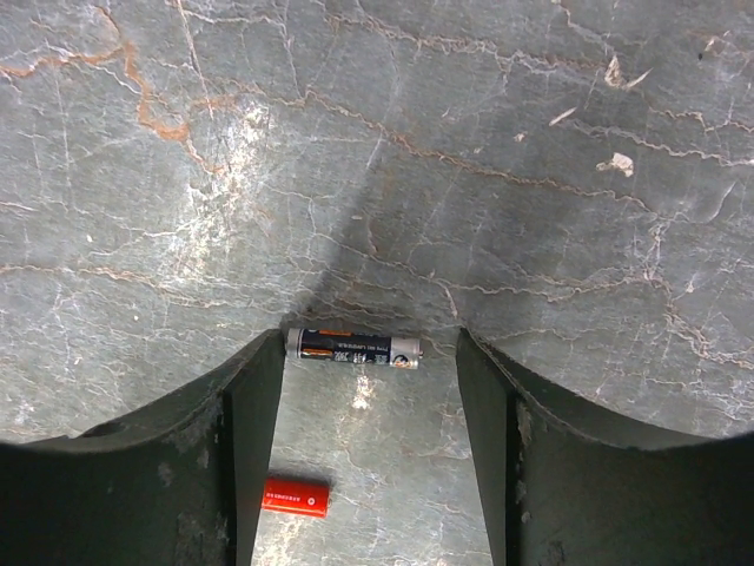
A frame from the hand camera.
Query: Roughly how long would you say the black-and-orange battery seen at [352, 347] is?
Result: ~4.4 centimetres
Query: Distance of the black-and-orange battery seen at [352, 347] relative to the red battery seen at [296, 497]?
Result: ~6.2 centimetres
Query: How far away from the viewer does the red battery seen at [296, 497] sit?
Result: ~16.2 centimetres
